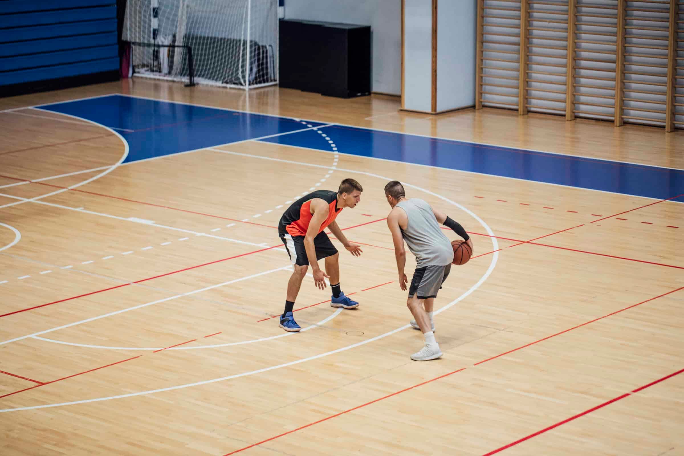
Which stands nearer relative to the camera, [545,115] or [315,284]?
[315,284]

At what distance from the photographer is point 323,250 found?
17951 millimetres

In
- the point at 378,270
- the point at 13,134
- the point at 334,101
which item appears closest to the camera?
the point at 378,270

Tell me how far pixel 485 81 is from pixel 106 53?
11541mm

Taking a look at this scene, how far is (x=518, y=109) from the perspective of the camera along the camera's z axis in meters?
38.5

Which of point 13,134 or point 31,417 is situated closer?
point 31,417

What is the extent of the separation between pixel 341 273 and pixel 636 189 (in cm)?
766

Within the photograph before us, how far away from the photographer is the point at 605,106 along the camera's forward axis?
3584 cm

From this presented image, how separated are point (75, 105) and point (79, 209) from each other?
15428 millimetres

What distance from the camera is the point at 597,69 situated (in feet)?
118

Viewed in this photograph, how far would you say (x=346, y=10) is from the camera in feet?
140

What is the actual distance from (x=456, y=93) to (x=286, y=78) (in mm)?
6606

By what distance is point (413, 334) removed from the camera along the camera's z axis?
17329 mm

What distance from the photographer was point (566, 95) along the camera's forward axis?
36.8 metres

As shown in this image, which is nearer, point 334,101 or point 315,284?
point 315,284

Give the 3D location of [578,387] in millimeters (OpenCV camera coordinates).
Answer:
(1875, 1265, 14891)

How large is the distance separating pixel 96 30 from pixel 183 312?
28630mm

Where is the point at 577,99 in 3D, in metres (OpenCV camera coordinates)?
(4.63, -2.52, 36.97)

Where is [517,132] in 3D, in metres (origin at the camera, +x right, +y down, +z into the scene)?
(3.27, -1.77, 34.96)

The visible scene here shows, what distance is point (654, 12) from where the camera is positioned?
34.3m

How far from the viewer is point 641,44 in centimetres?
3478

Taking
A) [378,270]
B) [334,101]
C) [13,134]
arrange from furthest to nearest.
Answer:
[334,101]
[13,134]
[378,270]

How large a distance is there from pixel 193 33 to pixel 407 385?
32.5 meters
